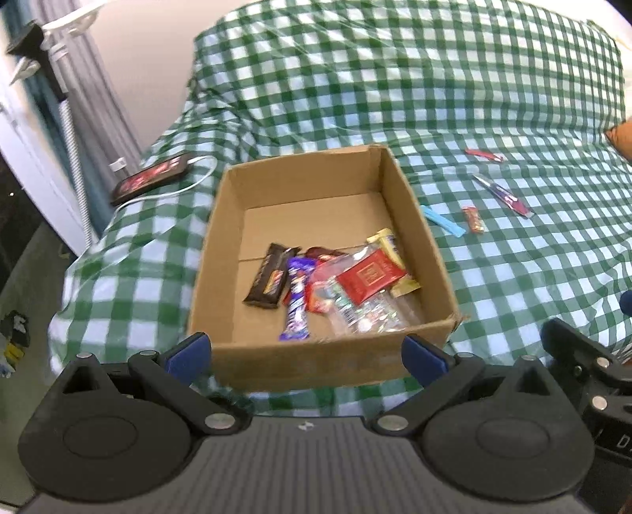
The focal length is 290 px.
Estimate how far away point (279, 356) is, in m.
0.280
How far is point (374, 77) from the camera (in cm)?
59.7
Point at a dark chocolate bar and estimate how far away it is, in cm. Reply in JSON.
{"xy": [269, 275], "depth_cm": 42.5}
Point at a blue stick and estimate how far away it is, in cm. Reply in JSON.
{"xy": [441, 220], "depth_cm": 49.5}
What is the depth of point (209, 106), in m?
0.611
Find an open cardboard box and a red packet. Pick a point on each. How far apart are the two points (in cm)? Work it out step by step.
Open cardboard box: pixel (411, 206), depth ≈ 37.2 cm
Red packet: pixel (371, 275), depth ≈ 38.1 cm
Difference in the image plane ≈ 10.7 cm
Depth difference = 38.1 − 37.2 = 0.9 cm
Total distance = √(difference in the image plane² + depth difference²) = √(10.7² + 0.9²) = 10.7 cm
